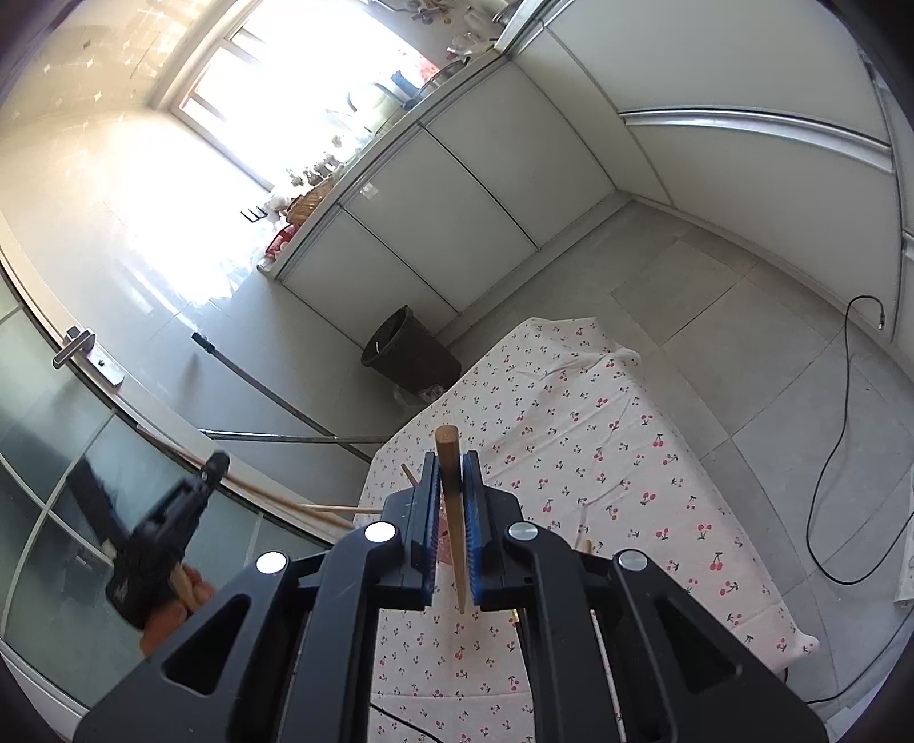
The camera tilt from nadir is 62 degrees.
